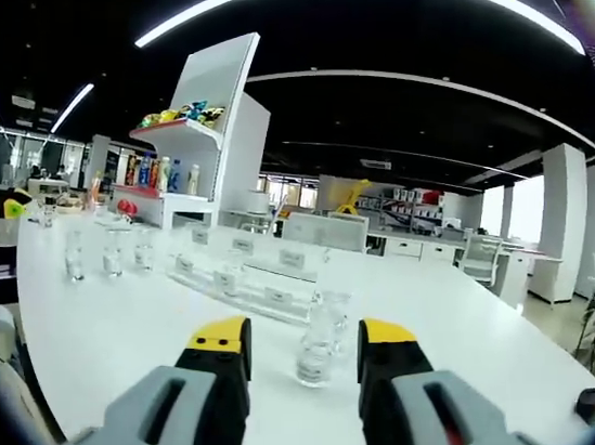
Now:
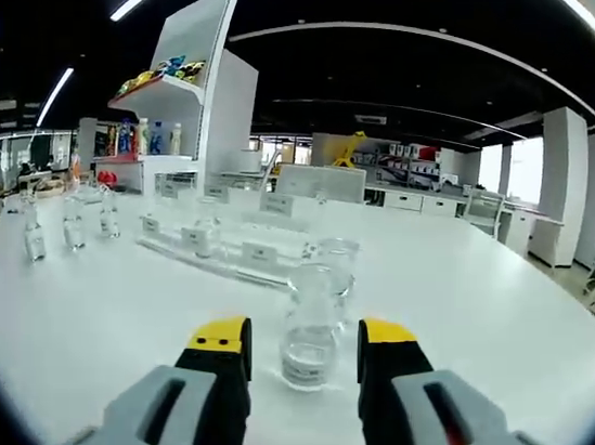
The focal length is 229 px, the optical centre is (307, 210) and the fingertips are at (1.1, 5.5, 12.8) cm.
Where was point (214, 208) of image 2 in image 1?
[240, 258]
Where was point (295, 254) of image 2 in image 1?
[306, 299]
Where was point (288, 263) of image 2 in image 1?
[301, 305]
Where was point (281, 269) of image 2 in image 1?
[295, 309]
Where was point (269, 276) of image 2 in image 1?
[285, 314]
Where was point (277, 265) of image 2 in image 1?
[292, 306]
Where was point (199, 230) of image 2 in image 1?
[230, 274]
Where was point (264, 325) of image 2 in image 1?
[284, 348]
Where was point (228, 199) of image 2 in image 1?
[252, 252]
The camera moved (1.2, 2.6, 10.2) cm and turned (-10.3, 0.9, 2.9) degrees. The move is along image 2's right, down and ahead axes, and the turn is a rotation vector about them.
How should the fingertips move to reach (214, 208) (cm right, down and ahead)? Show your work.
Same point in image 1: (240, 258)
Lens distortion: too large to triangulate
Estimated depth ~ 33.1 cm
Right of the camera ~ -14.3 cm
Down from the camera ~ -0.4 cm
Offset = (right, down, depth) - fingertips = (-14.3, -0.4, 33.1) - (1.1, 5.5, 12.8) = (-15.4, -5.9, 20.3) cm
If I closed now, would that point be between the fingertips? no
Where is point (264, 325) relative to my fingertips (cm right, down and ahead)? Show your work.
Same point in image 1: (284, 348)
Lens distortion: too large to triangulate
Estimated depth ~ 20.6 cm
Right of the camera ~ -4.2 cm
Down from the camera ~ 11.5 cm
Offset = (right, down, depth) - fingertips = (-4.2, 11.5, 20.6) - (1.1, 5.5, 12.8) = (-5.3, 6.0, 7.8) cm
If I closed now, would that point be between the fingertips? no
